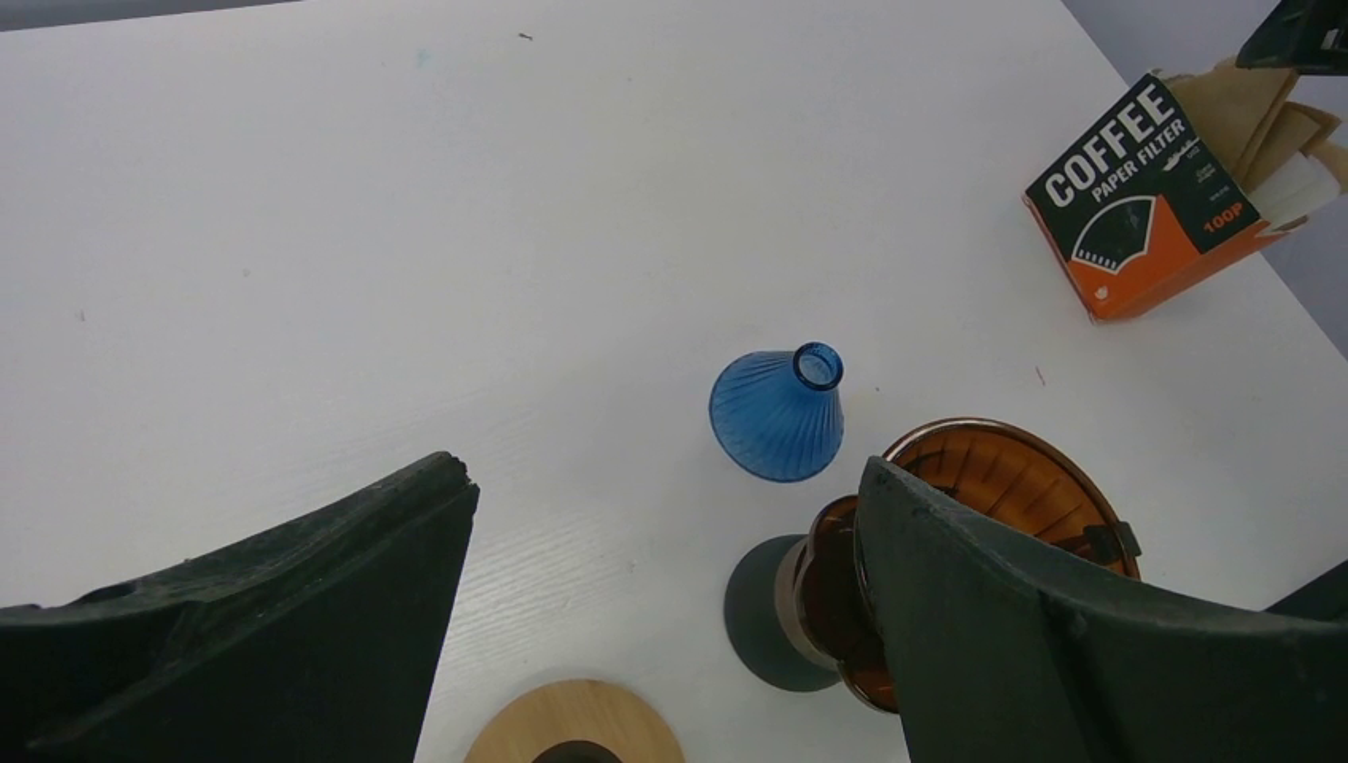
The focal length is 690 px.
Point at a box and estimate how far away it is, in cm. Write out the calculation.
Location: (1148, 218)
Opposite edges: (1080, 141), (1195, 282)
Span in pixels = √((1195 - 1080)² + (282 - 141)²) = 182 px
Physical span ≈ 13.9 cm
Distance from the camera = focal length × physical span / span in pixels = 690 × 13.9 / 182 = 52.7 cm
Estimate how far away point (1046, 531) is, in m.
0.27
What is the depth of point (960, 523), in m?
0.10
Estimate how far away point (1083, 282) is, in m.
0.56
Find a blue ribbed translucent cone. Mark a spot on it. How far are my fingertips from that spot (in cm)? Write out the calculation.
Where the fingertips would meet: pixel (661, 465), depth ≈ 14.9 cm
Blue ribbed translucent cone: pixel (774, 406), depth ≈ 42.2 cm
Ahead = object depth - fingertip depth = 42.2 - 14.9 = 27.3 cm
Right of the fingertips ≈ 6.1 cm
Down from the fingertips ≈ -0.6 cm
Distance = √(ahead² + right² + down²) = √(27.3² + 6.1² + (-0.6)²) = 28.0 cm
